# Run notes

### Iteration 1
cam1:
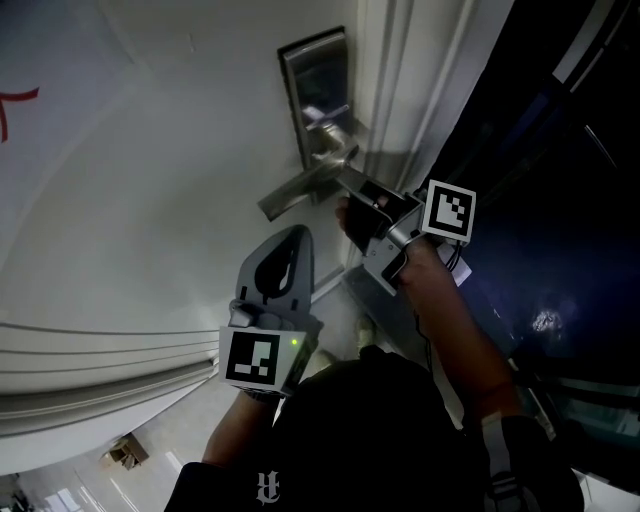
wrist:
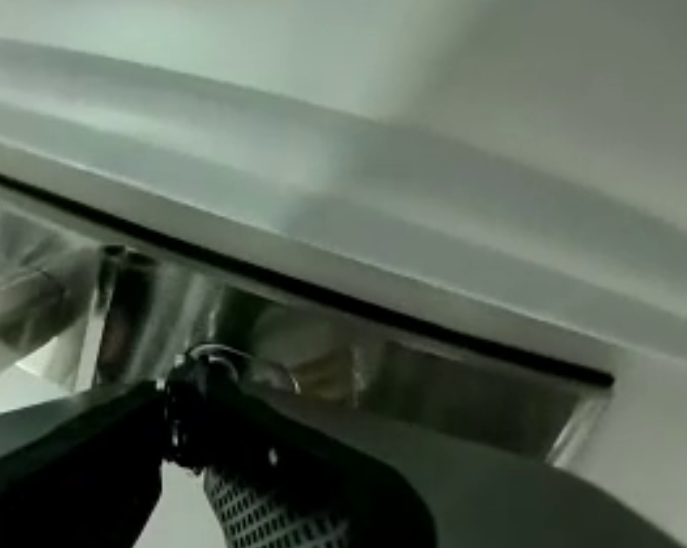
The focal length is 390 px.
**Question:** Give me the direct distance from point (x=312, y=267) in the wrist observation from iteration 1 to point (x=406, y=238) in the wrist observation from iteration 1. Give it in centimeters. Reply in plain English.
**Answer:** ~3.2 cm

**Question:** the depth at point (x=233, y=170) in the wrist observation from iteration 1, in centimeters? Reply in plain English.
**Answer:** The camera is 8.8 cm from point (x=233, y=170) in the wrist observation from iteration 1.


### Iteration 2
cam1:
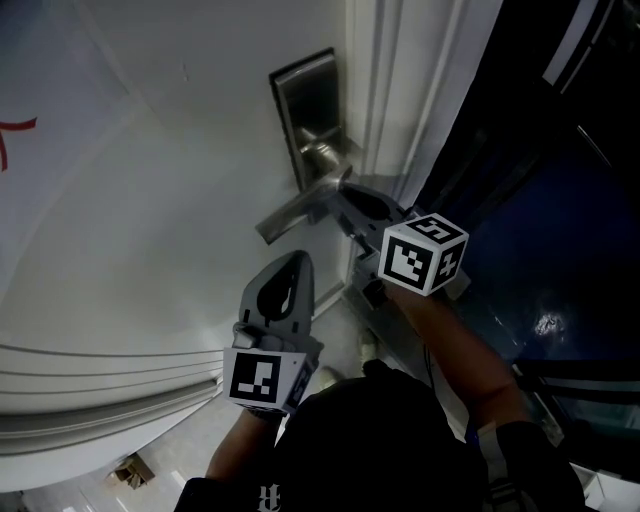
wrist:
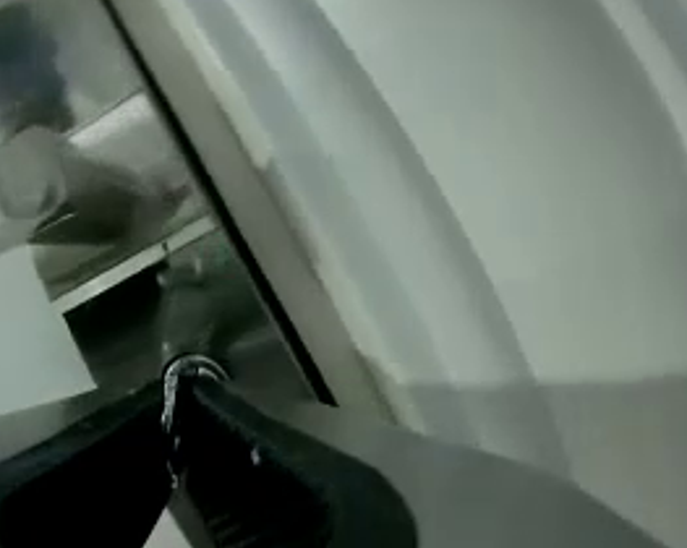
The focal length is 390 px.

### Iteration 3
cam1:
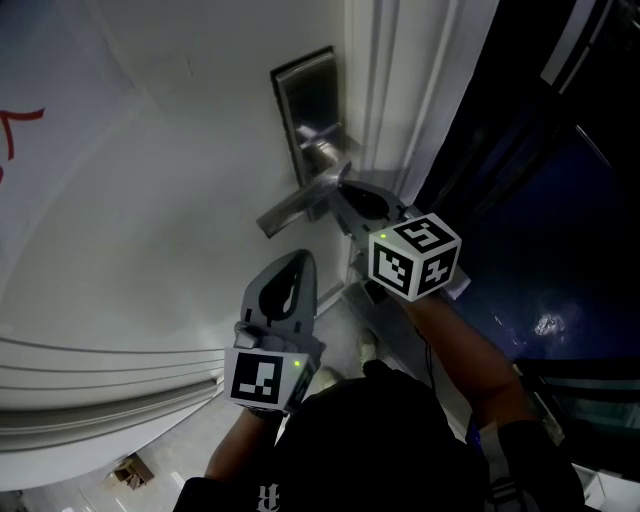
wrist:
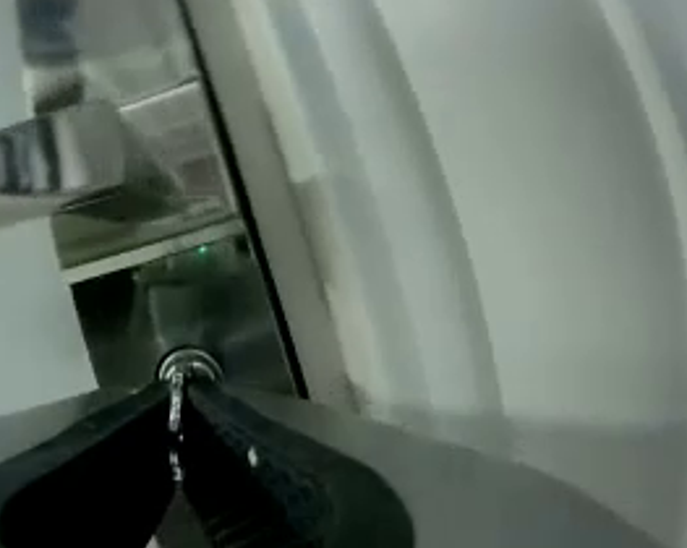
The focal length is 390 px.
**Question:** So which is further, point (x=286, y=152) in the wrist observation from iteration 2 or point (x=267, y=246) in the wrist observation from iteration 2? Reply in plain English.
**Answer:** Point (x=267, y=246) in the wrist observation from iteration 2 lies farther out.

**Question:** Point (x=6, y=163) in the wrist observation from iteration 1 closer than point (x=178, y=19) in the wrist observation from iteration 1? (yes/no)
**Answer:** No.

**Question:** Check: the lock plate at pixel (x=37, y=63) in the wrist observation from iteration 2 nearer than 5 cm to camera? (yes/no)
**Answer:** No.

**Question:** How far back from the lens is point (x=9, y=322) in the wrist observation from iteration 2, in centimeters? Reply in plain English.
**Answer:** Its depth is about 11.8 cm.

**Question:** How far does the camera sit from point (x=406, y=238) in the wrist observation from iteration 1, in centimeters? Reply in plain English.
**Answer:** 9.9 cm from the camera.

